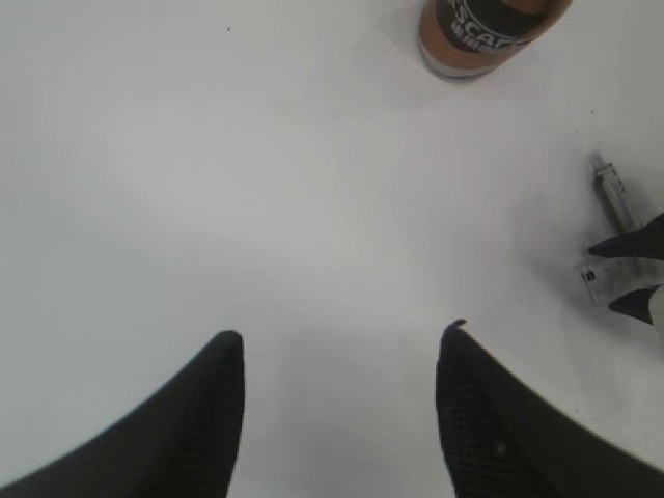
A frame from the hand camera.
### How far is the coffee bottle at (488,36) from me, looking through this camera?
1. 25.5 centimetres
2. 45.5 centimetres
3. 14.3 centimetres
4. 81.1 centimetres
1

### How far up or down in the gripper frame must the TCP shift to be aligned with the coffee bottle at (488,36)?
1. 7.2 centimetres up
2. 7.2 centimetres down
1

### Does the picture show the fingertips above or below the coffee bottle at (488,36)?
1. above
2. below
2

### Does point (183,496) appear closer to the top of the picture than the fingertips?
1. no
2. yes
1

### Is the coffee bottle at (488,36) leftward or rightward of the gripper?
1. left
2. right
2

